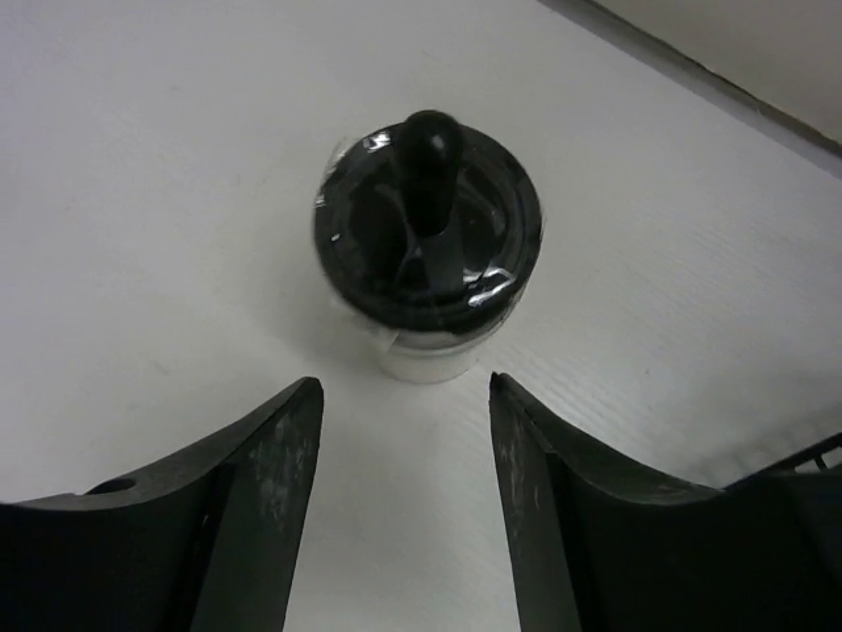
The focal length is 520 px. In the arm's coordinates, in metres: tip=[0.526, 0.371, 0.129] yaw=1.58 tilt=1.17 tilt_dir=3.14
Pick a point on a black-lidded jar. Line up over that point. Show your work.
Black-lidded jar: at (428, 252)
Going straight down, the gripper lands at: (408, 420)
Error right in the image ~ 0.006 m
Error up in the image ~ 0.029 m
Image right, in the arm's axes = (cos(yaw), sin(yaw)) = (cos(1.58), sin(1.58)) = (-0.009, 1.000)
Image up, in the arm's axes = (-sin(yaw), cos(yaw)) = (-1.000, -0.009)
Move = error right * image right + error up * image up = 0.006 * (-0.009, 1.000) + 0.029 * (-1.000, -0.009) = (-0.029, 0.006) m
Target = tip + move = (0.526, 0.371) + (-0.029, 0.006) = (0.497, 0.377) m
Length of the move = sqrt((-0.029)**2 + 0.006**2) = 0.030 m
Lined up before the move (within 0.02 m)? 0.030 >= 0.02, so no
